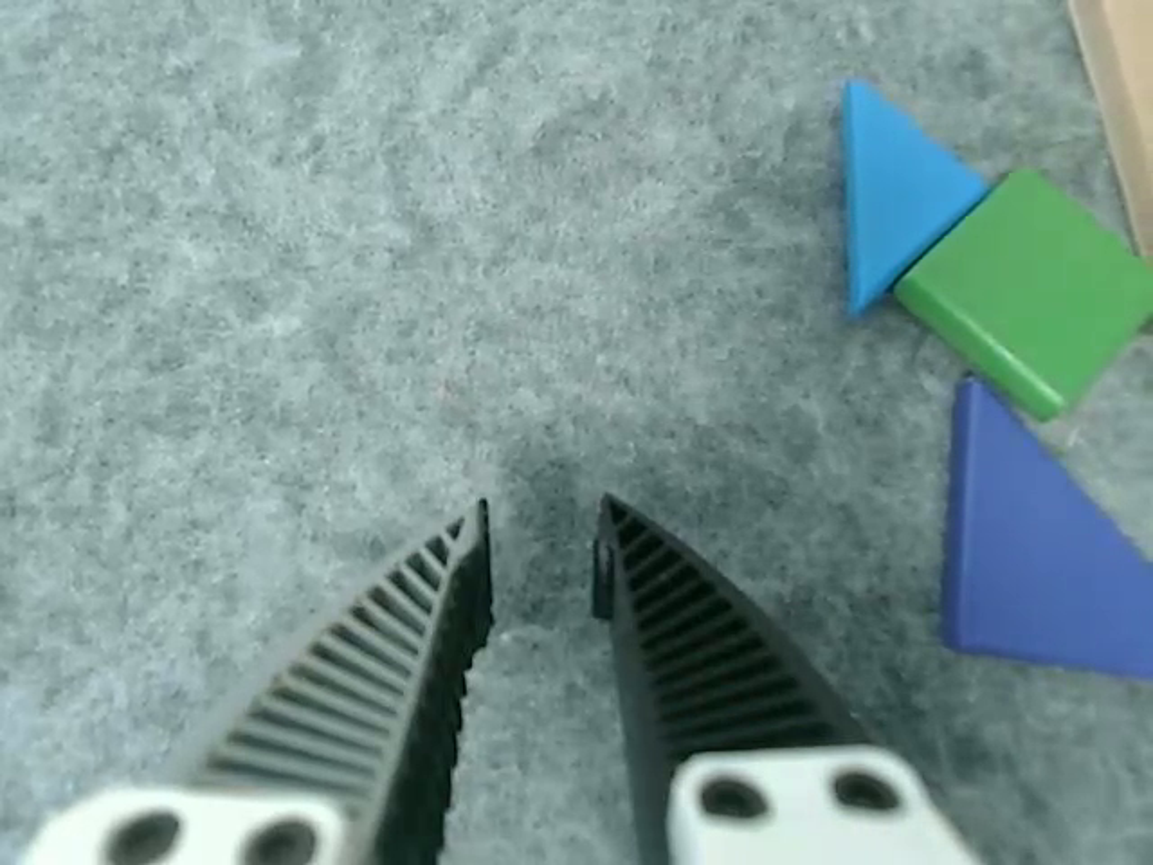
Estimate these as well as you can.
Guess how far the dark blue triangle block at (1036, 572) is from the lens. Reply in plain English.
Close to 0.137 metres.
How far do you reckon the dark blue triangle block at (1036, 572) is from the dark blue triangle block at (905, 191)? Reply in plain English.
Looks like 0.072 metres.
